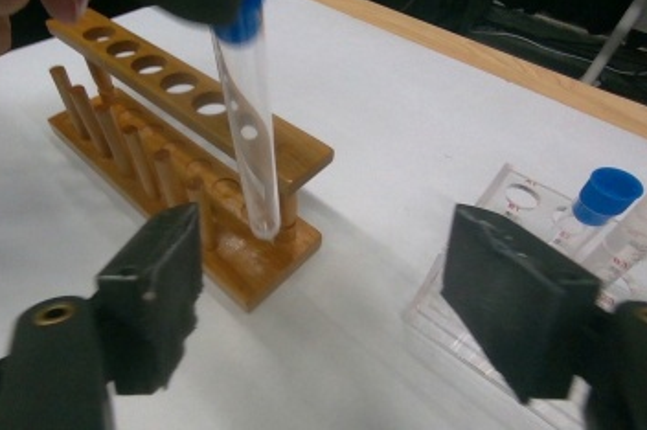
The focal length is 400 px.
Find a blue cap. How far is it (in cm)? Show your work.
Position in the image: (611, 192)
Opposite edges: (590, 180), (619, 213)
Size in the image = √((619 − 590)² + (213 − 180)²) = 44 px
True size ≈ 1.6 cm
Distance from the camera = focal length × true size ÷ size in the image = 400 × 1.6 ÷ 44 = 14.5 cm
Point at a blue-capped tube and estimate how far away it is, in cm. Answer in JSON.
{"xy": [238, 37], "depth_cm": 10.1}
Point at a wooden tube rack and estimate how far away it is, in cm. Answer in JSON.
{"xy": [164, 171], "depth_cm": 22.1}
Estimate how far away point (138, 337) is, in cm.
7.0
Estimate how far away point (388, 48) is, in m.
0.445
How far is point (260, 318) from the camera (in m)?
0.233
